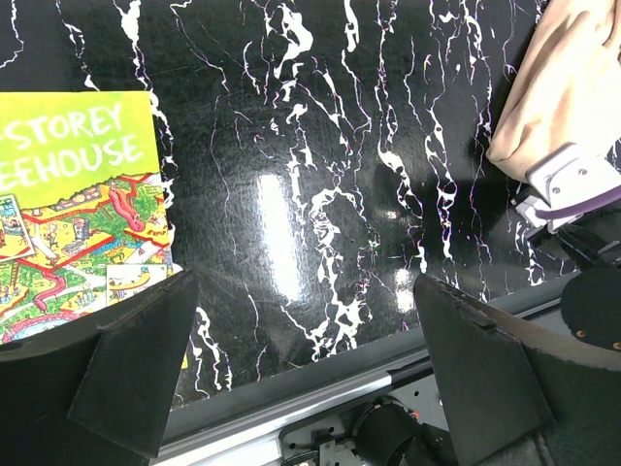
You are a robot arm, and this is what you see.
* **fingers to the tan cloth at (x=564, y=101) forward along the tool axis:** 11 inches
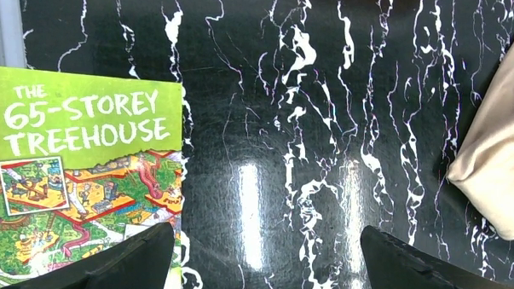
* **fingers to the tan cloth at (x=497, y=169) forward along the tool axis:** 8 inches
